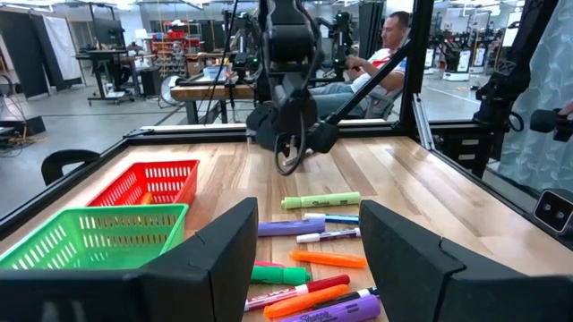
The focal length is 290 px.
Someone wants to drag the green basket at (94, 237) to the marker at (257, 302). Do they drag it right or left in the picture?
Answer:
right
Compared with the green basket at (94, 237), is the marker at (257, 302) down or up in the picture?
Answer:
down
